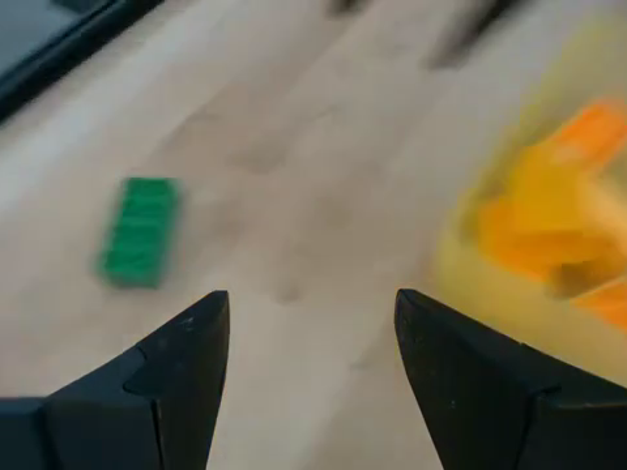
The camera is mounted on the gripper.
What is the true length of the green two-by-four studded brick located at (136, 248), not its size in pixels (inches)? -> Maybe 2.5 in.
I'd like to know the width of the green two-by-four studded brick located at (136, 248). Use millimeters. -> Around 33 mm across.
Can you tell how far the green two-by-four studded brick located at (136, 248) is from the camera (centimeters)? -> Its depth is about 23.2 cm.
